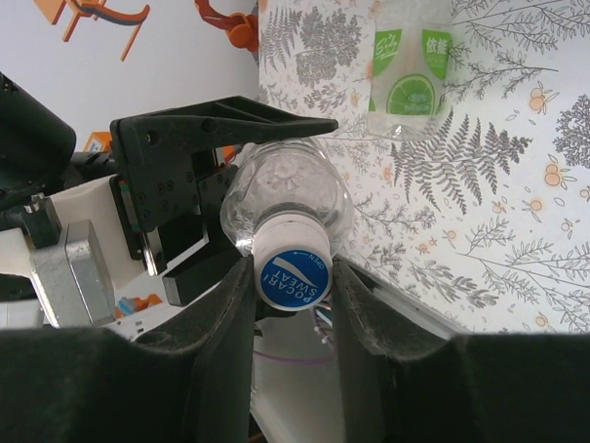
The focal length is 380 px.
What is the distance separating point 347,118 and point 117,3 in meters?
0.440

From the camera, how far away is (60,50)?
1.974ft

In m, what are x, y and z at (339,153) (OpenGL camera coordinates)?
(0.062, 0.093, -0.524)

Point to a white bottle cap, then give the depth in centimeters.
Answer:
[293, 267], 13.5 centimeters

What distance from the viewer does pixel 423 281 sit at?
42.1cm

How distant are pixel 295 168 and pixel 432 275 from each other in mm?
286

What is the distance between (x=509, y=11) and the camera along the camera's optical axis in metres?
0.299

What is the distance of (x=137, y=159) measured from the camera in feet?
0.636

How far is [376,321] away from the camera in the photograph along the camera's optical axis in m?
0.085

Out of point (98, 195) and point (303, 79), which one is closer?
point (98, 195)

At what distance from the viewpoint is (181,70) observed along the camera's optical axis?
0.698 meters

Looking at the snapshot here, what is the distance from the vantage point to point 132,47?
64.9 cm

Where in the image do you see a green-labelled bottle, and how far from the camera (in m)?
(409, 67), 0.330 m

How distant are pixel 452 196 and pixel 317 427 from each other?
52.8cm

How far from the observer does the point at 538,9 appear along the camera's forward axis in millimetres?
280

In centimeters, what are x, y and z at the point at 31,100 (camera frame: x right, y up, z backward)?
(-15.8, 7.2, -23.0)

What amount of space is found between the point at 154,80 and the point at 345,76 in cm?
37.5

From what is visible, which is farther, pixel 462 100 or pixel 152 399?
pixel 462 100
